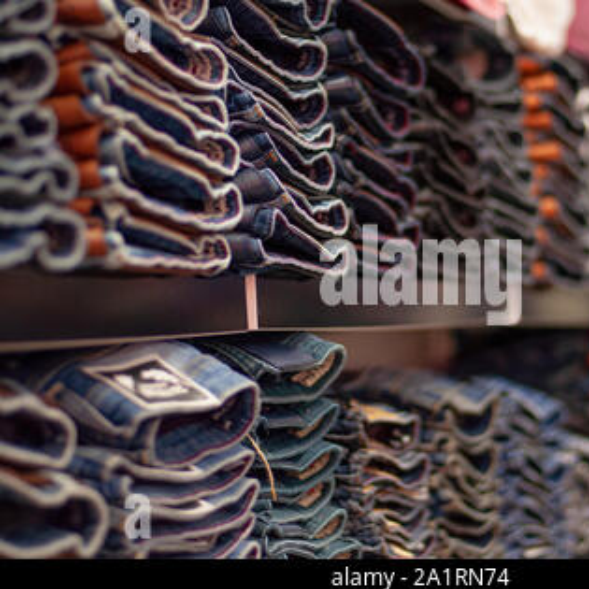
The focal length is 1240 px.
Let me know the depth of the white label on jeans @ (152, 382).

1.22 metres

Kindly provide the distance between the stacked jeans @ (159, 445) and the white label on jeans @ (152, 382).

0.06 metres

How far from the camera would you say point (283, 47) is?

1.44 metres

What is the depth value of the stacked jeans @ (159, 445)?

1.23 metres

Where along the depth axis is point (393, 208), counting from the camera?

1.65 metres

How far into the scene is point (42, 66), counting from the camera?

1.09 metres

